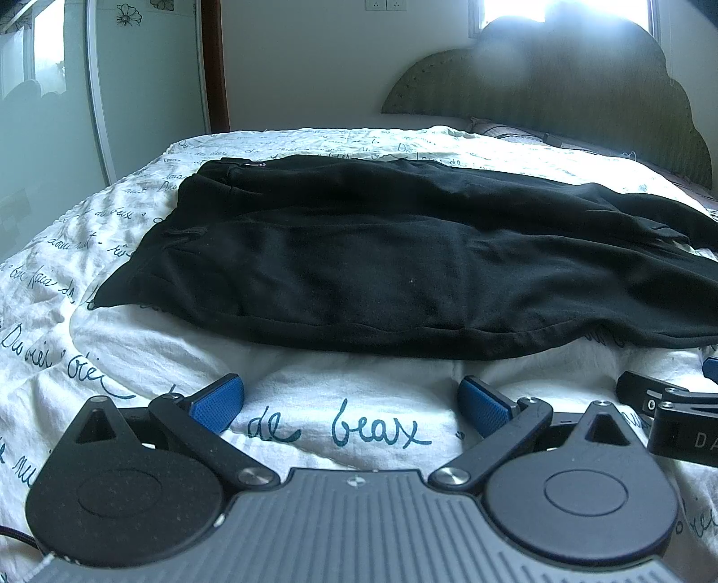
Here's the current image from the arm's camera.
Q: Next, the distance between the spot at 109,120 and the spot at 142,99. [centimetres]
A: 20.2 centimeters
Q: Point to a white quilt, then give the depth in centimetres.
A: 341,431, 11.9 centimeters
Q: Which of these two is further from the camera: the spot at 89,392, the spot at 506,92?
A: the spot at 506,92
